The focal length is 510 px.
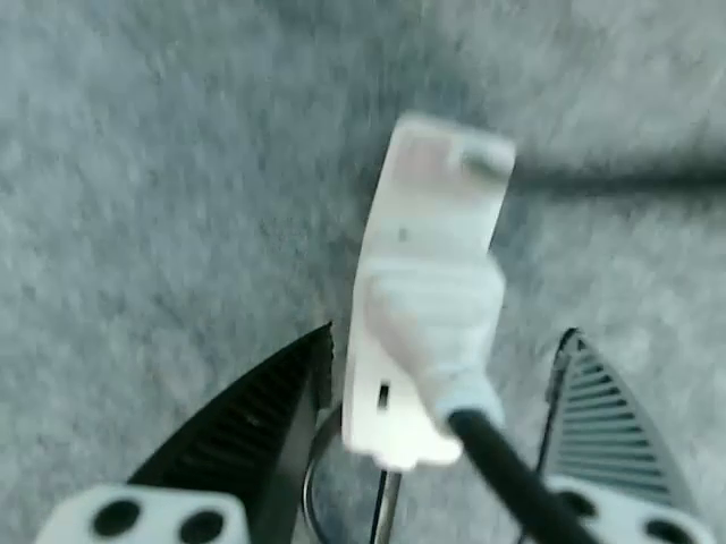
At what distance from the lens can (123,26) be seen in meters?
0.157

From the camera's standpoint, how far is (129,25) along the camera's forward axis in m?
0.156

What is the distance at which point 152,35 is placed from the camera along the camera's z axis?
155 mm
